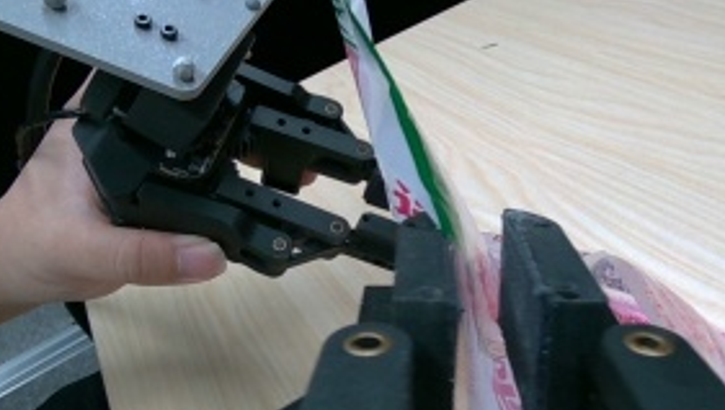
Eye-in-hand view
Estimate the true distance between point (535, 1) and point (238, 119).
44.0 centimeters
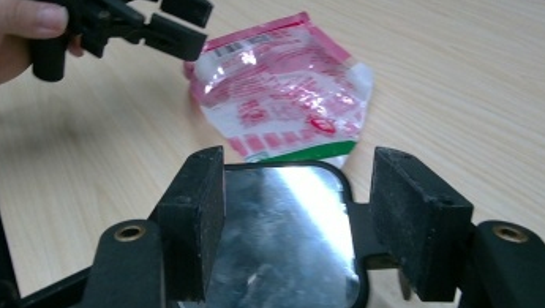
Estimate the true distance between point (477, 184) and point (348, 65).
15.1 centimeters
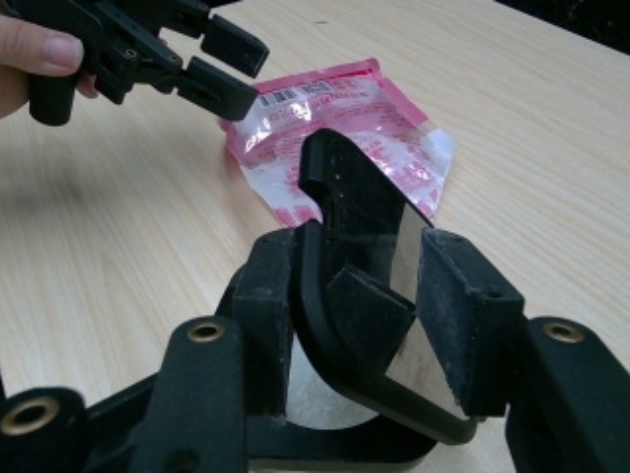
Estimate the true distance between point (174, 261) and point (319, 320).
20.2 centimeters
